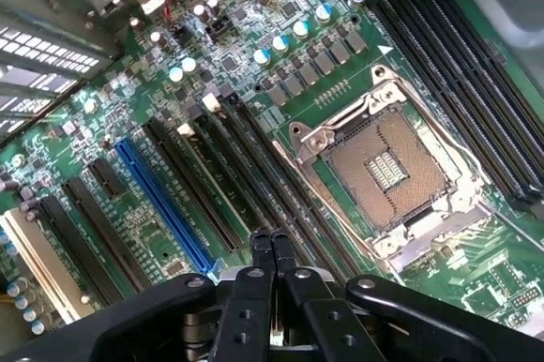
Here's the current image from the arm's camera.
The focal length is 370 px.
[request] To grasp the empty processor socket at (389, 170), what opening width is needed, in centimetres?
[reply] I'd estimate 5 centimetres.
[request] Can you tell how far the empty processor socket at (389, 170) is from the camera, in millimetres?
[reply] It's 207 millimetres away.
